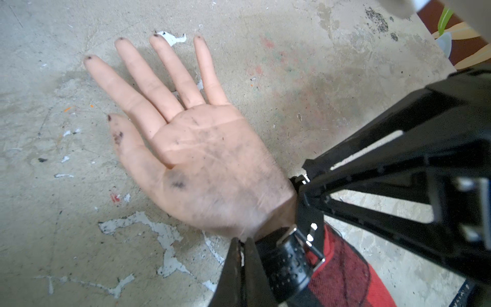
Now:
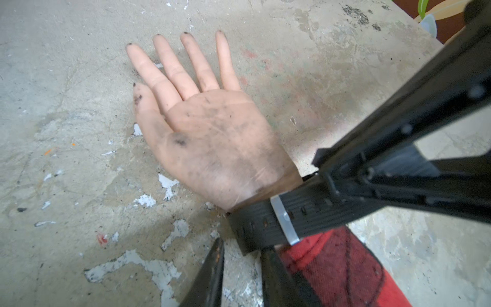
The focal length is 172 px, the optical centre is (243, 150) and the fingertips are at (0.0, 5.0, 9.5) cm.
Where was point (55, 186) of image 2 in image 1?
[74, 143]
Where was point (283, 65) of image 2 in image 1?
[299, 60]
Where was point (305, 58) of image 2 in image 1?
[320, 56]
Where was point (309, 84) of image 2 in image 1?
[320, 84]
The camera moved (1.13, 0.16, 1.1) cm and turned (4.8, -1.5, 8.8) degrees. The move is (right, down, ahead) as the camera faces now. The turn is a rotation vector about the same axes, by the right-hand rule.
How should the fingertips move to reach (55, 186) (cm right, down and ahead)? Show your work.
In image 1: (74, 143)
Lens distortion: small
Corrected for the turn = (74, 143) rotated by (-4.8, 1.5, -8.8) degrees = (84, 182)
Parallax in x = 84 − 55 = 29 px
Pixels from centre = 84 − 243 = -159 px
Depth = (focal length × move right − pixels from centre × move ahead) / parallax = (172 × 1.13 − (-159) × 1.1) / 29 = (194.36 − (-174.9)) / 29 = 369.26 / 29 = 12.7 cm
Right of the camera ≈ -13.9 cm
Down from the camera ≈ 2.5 cm
From the fingertips = (right, down, depth) − fingertips = (-13.9, 2.5, 12.7) − (0.0, 5.0, 9.5) = (-13.9, -2.5, 3.2) cm
Between the fingers? no
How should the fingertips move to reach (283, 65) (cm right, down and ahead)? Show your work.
In image 1: (299, 60)
Lens distortion: small
Corrected for the turn = (299, 60) rotated by (-4.8, 1.5, -8.8) degrees = (289, 70)
Parallax in x = 289 − 283 = 6 px, too small to triangulate
Estimated depth ≈ 23.6 cm
Right of the camera ≈ 5.5 cm
Down from the camera ≈ -11.0 cm
From the fingertips = (right, down, depth) − fingertips = (5.5, -11.0, 23.6) − (0.0, 5.0, 9.5) = (5.5, -16.0, 14.1) cm
Between the fingers? no
